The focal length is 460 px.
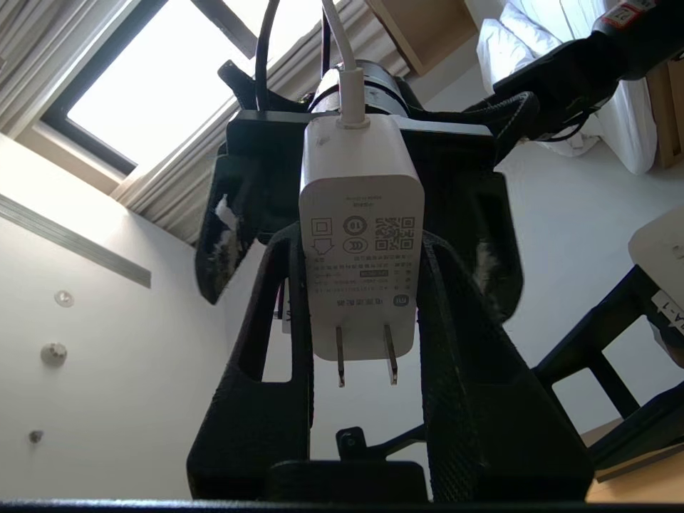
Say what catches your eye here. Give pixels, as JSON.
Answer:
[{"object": "adapter", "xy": [358, 236]}]

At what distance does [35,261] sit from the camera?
1872 mm

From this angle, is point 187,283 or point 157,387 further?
point 187,283

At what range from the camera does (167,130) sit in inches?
98.47

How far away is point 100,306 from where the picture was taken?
2.018 meters

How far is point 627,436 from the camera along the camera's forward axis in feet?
1.016

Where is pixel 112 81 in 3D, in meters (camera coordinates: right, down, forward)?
(-1.161, -0.884, 2.265)

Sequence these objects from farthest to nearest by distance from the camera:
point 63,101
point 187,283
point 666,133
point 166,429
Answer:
point 187,283 → point 63,101 → point 166,429 → point 666,133

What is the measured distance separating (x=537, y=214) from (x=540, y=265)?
241mm

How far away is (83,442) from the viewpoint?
1616mm

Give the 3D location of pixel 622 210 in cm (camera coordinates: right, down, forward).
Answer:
(109.7, -18.0, 183.9)

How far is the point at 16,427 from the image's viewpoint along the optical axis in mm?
1458

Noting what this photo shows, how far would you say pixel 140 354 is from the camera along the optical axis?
205.7cm

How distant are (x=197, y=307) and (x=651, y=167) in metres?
2.259

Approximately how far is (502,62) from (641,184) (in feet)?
2.443

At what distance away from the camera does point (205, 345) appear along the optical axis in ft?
8.089

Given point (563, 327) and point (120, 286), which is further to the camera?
point (120, 286)

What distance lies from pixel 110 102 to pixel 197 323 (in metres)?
1.253
